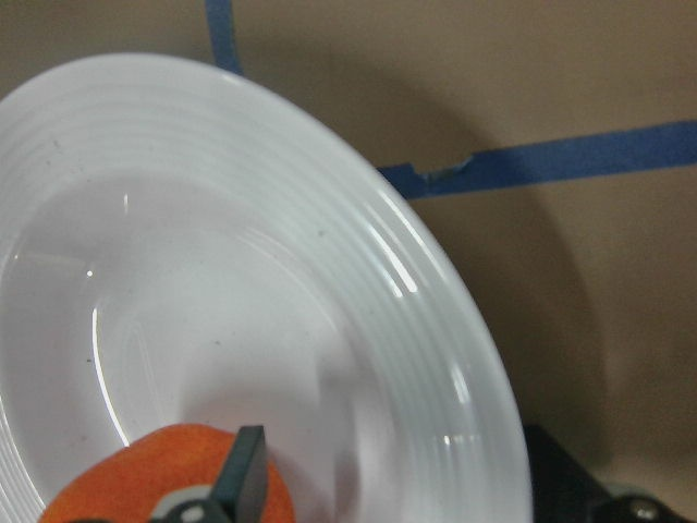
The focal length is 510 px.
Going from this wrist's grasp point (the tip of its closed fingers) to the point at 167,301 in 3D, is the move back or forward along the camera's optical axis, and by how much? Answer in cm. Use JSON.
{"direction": "forward", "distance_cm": 1.9}

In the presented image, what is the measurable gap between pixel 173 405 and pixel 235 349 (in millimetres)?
42

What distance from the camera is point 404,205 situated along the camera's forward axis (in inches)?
4.38

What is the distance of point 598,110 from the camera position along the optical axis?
0.119 m

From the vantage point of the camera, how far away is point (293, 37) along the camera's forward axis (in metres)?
0.146

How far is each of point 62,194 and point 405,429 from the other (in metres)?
0.130

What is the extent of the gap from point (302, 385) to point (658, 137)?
12.0 cm

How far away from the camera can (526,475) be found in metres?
0.115

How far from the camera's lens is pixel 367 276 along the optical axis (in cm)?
12.2

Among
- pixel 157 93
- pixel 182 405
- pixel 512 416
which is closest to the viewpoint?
pixel 512 416

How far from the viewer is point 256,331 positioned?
16.6 cm

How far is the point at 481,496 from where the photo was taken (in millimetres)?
124

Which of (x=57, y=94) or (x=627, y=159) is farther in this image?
(x=57, y=94)

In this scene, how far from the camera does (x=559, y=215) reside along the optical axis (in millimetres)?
127

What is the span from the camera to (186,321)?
0.179m

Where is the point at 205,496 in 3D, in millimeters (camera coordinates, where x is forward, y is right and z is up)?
(112, -32, -52)

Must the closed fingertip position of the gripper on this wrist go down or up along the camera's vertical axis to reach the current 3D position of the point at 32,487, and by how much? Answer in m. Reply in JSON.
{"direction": "down", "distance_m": 0.035}

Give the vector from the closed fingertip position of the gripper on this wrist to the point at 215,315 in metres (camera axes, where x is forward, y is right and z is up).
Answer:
(0.012, -0.058, 0.039)

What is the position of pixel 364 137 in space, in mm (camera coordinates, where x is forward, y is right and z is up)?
(144, 4, 35)

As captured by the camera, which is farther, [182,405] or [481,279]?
[182,405]

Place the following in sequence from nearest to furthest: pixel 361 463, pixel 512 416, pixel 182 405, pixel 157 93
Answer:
pixel 512 416 < pixel 157 93 < pixel 361 463 < pixel 182 405

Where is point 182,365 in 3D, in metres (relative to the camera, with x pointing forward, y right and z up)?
(0.185, -0.061, -0.038)

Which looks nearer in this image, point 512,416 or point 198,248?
point 512,416

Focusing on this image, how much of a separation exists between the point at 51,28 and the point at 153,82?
0.285ft

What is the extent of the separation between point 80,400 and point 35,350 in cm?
2.6

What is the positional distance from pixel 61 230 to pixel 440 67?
13.5 cm

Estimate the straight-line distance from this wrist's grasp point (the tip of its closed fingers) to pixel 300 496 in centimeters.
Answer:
4.0
